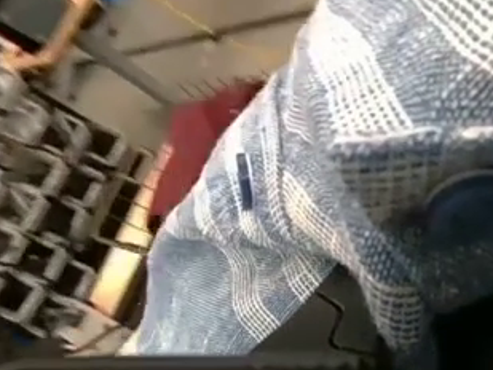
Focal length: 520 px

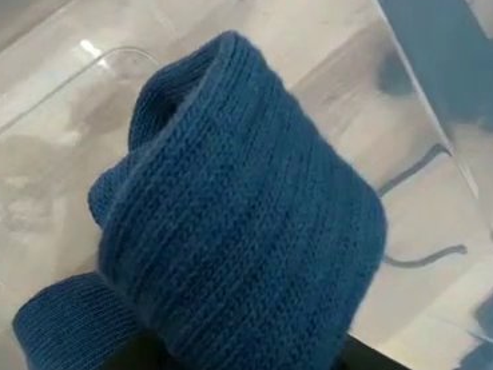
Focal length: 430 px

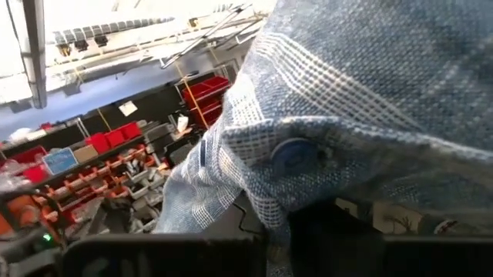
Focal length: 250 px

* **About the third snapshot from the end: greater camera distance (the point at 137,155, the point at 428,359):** The point at 137,155
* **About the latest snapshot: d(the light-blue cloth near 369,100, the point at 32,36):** 3.12 m
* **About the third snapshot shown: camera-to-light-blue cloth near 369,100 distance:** 0.06 m
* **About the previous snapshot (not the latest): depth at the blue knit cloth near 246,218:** 0.07 m
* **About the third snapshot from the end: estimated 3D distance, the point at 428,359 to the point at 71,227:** 2.30 m
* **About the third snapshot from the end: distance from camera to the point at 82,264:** 2.29 m
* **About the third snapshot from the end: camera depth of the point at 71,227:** 2.25 m
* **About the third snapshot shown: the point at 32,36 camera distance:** 2.26 m
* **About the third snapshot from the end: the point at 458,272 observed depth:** 0.07 m
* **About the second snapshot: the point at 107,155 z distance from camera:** 0.18 m
